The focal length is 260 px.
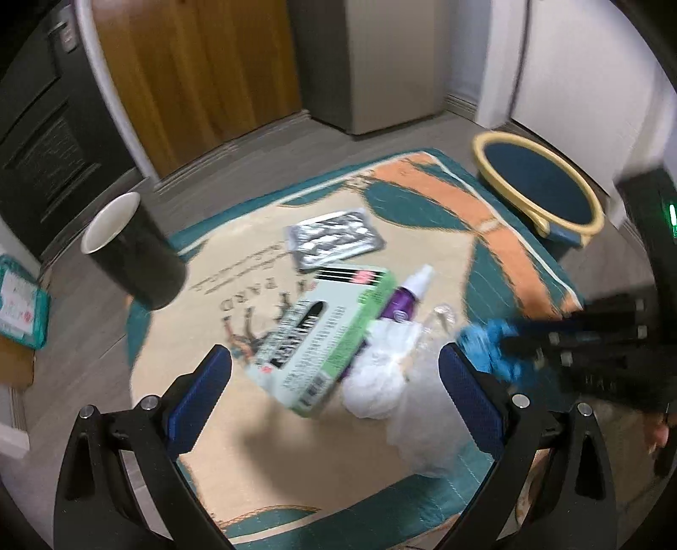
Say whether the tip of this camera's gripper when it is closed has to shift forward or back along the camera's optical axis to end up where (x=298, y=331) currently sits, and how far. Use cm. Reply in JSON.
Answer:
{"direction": "forward", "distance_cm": 6.6}

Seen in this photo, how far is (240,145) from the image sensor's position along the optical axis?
2.662 ft

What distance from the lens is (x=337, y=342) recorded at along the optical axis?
0.171 m

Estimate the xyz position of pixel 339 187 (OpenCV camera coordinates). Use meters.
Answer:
(0.005, -0.119, 0.332)

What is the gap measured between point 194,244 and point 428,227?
0.290 m

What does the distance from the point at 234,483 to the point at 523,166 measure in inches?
25.75

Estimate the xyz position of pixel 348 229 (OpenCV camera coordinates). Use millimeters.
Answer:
(15, -54, 288)

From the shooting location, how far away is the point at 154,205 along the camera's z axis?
75.9cm

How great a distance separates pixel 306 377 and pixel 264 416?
73mm

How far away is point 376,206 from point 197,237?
0.233 m

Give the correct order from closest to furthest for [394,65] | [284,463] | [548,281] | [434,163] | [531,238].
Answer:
[284,463]
[548,281]
[531,238]
[434,163]
[394,65]

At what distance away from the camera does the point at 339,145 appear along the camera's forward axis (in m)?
0.823

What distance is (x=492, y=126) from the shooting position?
0.925 metres

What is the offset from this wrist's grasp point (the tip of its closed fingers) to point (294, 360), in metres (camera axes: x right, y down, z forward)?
(-0.028, 0.023, 0.043)

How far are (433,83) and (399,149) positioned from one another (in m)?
0.402

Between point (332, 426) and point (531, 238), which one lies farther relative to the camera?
point (531, 238)

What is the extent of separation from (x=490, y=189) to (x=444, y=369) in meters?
0.310

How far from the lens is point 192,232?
1.011 feet

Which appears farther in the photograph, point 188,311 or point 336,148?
point 336,148

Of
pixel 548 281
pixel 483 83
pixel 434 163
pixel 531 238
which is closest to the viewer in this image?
pixel 548 281

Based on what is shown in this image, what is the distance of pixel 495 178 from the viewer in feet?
0.932

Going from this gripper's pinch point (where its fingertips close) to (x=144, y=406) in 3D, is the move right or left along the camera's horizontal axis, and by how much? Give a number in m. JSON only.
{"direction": "left", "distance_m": 0.060}

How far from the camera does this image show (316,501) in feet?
0.475

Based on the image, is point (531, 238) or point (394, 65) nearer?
point (531, 238)

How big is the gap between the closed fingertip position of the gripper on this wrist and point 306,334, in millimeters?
63

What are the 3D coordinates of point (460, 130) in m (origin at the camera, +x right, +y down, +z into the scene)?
(0.534, -0.625, 0.886)

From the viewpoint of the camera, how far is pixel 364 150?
31.41 inches
